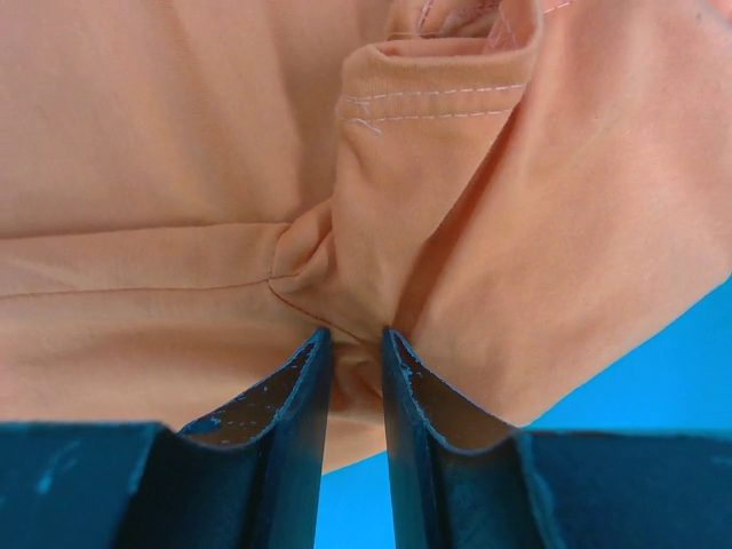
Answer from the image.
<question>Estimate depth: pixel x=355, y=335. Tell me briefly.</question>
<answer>Roughly 15.2 cm from the viewpoint.</answer>
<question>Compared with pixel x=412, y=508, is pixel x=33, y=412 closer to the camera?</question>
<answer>Nope.</answer>
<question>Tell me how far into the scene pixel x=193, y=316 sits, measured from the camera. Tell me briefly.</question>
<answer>About 14.6 cm from the camera.</answer>
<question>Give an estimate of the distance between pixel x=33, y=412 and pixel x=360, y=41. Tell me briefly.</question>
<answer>Straight line: 15.8 cm.</answer>
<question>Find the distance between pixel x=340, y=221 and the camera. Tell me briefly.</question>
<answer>Roughly 13.7 cm from the viewpoint.</answer>
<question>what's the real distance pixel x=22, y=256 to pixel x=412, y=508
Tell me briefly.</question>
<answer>They're about 13.6 cm apart.</answer>
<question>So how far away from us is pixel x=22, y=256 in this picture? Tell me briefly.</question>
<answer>About 13.6 cm.</answer>
